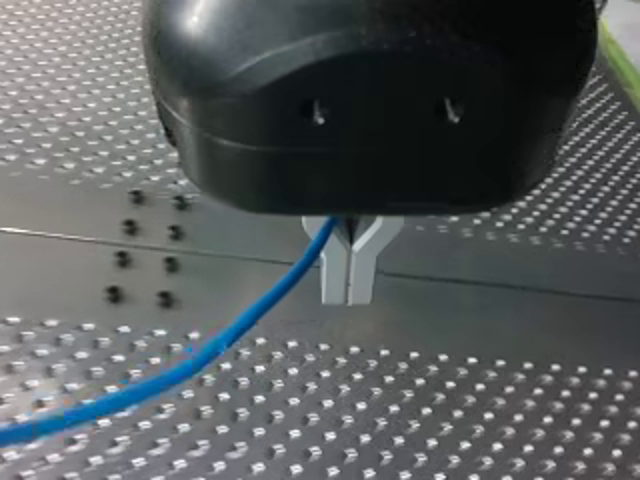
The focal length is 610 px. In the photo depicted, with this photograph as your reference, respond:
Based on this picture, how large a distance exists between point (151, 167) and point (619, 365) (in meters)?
0.364

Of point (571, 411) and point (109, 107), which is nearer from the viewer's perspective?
point (571, 411)

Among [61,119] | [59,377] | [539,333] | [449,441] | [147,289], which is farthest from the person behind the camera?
[61,119]

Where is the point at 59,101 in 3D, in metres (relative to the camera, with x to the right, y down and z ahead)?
(-0.210, -0.112, 0.490)

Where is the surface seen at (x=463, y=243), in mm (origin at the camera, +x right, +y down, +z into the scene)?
(112, 2, 480)

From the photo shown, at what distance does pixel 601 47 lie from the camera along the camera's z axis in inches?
33.16

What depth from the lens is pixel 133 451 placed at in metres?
0.300

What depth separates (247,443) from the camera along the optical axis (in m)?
0.318

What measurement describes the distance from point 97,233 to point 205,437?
0.529ft

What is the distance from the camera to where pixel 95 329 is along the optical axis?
34.6cm

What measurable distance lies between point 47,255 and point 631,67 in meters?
0.764

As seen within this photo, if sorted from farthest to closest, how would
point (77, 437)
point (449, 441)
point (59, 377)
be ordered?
point (449, 441) > point (59, 377) > point (77, 437)

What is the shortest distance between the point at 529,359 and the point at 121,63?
0.422 metres

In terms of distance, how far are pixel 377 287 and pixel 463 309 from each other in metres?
0.063

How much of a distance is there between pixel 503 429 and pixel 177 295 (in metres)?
0.214

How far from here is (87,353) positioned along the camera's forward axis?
1.093 feet

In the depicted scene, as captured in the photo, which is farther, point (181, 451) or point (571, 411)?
point (571, 411)

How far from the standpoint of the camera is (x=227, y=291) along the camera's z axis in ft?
1.277

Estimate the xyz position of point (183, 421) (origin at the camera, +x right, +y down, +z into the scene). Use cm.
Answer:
(-7.3, 9.6, 31.8)

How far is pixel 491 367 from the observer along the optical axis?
39.5 centimetres

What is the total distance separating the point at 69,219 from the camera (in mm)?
401

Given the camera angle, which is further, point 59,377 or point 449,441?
point 449,441

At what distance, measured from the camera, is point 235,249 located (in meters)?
0.417
